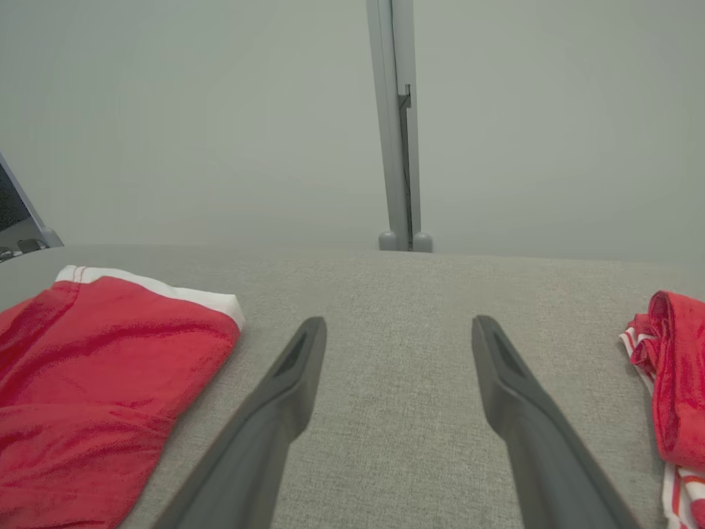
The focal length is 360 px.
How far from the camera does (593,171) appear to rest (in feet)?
1.89

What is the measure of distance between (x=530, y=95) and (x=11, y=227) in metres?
2.29

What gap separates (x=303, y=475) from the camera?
0.621 ft

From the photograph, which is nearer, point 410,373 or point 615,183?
point 410,373

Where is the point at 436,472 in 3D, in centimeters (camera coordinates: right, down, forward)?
(4.3, 10.9, 17.8)

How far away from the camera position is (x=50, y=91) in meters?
0.84

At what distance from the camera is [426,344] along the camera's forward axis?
10.35 inches

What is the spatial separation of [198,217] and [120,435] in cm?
77.2

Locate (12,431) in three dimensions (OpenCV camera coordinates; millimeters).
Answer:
(-183, 90, 199)

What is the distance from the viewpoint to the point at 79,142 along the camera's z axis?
0.89 meters

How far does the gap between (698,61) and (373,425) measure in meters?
0.66

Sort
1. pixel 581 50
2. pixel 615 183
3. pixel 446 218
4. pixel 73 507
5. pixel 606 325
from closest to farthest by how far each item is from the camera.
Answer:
pixel 73 507 < pixel 606 325 < pixel 581 50 < pixel 615 183 < pixel 446 218

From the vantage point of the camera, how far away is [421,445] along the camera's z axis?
19.2cm

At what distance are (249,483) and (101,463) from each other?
187 mm

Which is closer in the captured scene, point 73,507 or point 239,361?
point 73,507

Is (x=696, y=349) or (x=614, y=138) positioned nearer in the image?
(x=696, y=349)

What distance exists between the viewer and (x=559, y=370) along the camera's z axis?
224 millimetres

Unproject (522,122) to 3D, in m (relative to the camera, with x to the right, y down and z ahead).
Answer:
(0.278, -0.234, 0.581)

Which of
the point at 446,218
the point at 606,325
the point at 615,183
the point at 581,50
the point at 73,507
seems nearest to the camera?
the point at 73,507

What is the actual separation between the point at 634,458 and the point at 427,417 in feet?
0.37

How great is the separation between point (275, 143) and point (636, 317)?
678mm

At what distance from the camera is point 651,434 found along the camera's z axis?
17.4 centimetres

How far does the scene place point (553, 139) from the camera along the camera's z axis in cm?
57.6
